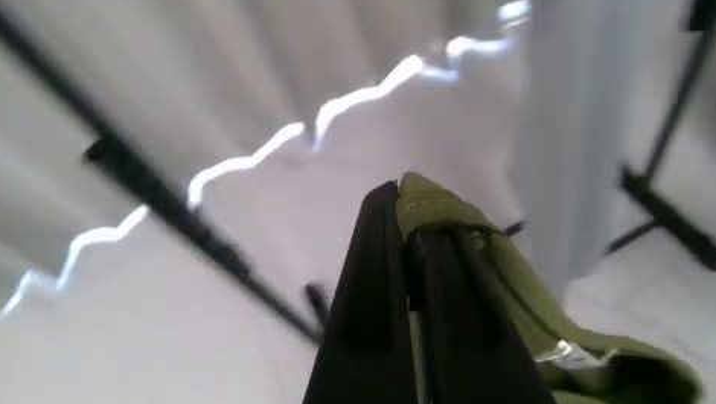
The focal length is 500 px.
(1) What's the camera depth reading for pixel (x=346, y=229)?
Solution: 1.20 meters
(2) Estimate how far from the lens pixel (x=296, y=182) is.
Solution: 1.31 meters
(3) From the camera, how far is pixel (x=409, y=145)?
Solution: 1.28 meters
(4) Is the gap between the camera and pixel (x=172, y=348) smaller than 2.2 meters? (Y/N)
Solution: Y
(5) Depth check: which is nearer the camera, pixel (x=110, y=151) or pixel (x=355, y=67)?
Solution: pixel (x=110, y=151)
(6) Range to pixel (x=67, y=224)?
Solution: 1.31 meters
